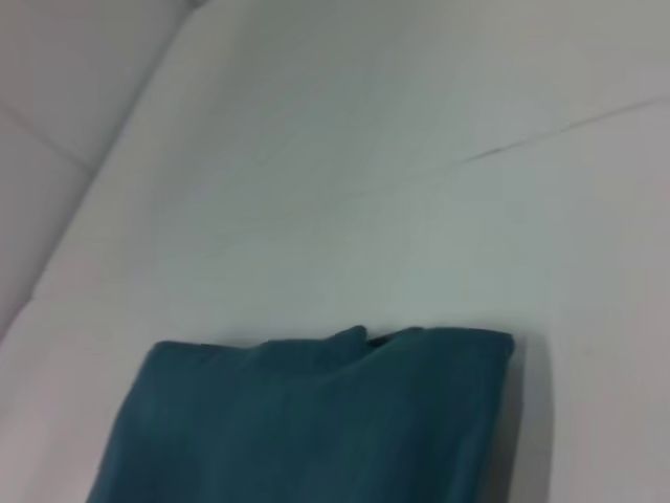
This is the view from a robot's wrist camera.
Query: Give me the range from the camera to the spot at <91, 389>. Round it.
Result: Close to 60 cm.
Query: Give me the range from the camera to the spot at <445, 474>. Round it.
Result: Close to 29 cm.
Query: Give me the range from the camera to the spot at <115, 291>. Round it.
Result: Close to 69 cm.
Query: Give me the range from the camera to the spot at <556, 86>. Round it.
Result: Close to 40 cm.
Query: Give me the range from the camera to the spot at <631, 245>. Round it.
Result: Close to 30 cm.
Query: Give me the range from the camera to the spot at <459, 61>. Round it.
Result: Close to 49 cm.
